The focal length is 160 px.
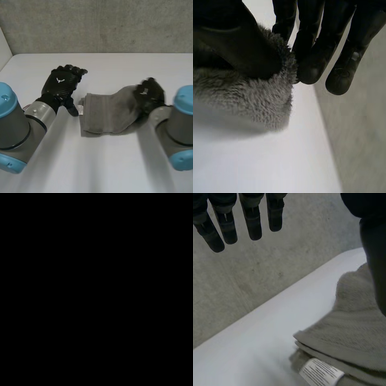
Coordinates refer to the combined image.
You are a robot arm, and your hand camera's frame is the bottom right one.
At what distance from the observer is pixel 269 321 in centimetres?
48.4

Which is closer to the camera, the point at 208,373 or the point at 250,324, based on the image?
the point at 208,373

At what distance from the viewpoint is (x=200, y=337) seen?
1.872 feet

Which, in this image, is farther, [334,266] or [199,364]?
[334,266]

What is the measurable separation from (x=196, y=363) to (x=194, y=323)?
0.171 meters

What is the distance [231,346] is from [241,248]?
0.403 m

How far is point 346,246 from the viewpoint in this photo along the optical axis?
0.990m

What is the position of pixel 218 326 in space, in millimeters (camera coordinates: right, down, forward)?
(-280, 147, 604)

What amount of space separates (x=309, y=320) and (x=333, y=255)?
65.0 cm

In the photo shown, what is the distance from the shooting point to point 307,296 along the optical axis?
1.744 ft

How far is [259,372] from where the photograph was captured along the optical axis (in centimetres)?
28.7

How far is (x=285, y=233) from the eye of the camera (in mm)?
765

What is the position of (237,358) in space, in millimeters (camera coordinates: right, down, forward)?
(-124, 164, 367)

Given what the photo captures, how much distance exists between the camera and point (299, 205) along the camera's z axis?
0.805 metres

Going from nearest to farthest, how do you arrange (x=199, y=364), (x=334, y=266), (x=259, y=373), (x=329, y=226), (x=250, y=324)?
1. (x=259, y=373)
2. (x=199, y=364)
3. (x=250, y=324)
4. (x=334, y=266)
5. (x=329, y=226)

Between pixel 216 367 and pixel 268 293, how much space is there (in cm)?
39.7

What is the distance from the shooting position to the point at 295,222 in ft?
2.606

